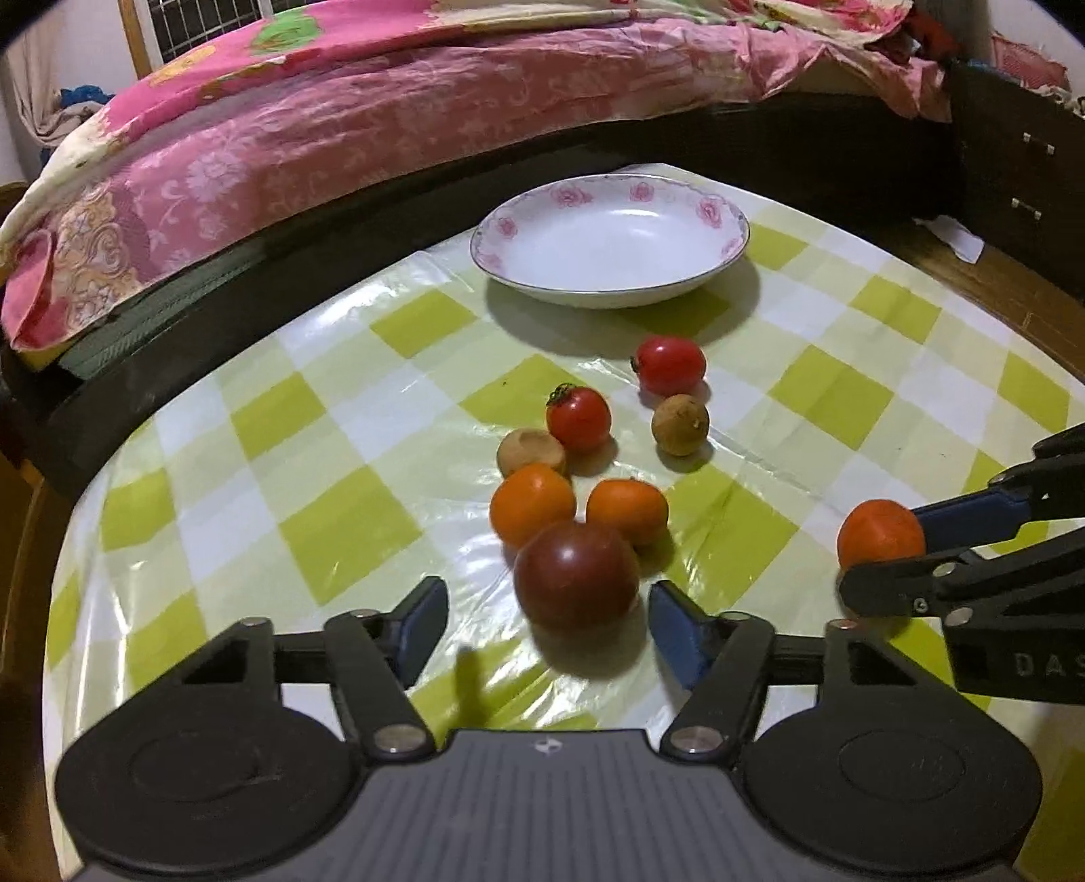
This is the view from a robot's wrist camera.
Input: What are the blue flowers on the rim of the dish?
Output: The flowers are pink, not blue.
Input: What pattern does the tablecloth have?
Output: It has a green and white checked pattern.
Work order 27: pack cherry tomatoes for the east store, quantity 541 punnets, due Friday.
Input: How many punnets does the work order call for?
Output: The work order calls for 541 punnets.
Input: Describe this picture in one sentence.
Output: Black grippers reach over a cloth-covered table holding several small round fruits and a shallow dish, with a bed covered in pink bedding behind it.
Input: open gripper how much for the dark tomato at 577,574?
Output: Looks like 4.1 cm.
